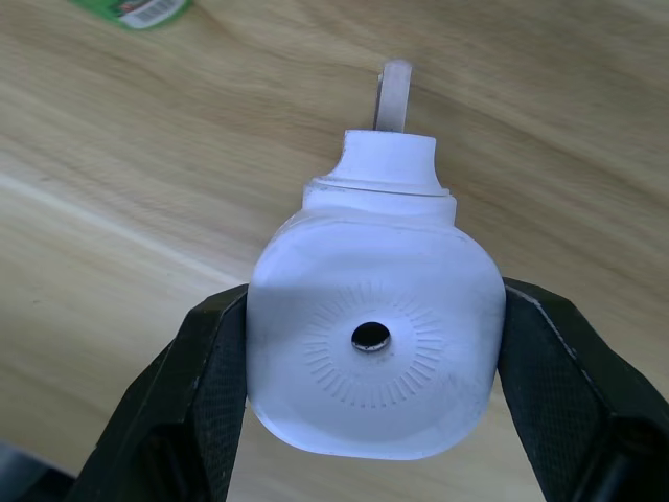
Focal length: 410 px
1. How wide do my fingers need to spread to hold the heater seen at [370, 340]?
0.049 meters
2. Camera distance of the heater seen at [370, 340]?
0.090 meters
